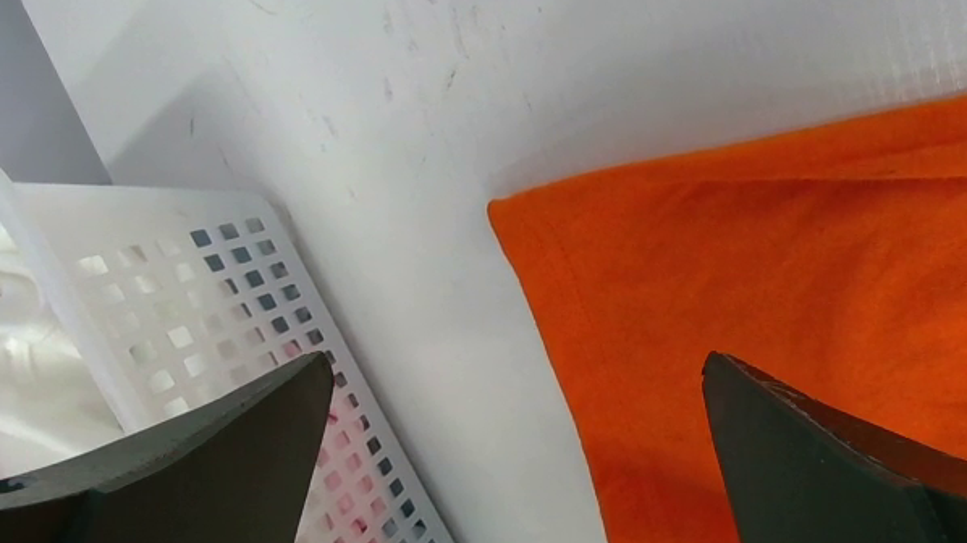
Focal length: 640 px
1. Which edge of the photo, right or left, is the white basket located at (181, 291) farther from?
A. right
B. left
A.
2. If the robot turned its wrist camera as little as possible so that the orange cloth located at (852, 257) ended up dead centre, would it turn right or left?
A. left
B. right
B.
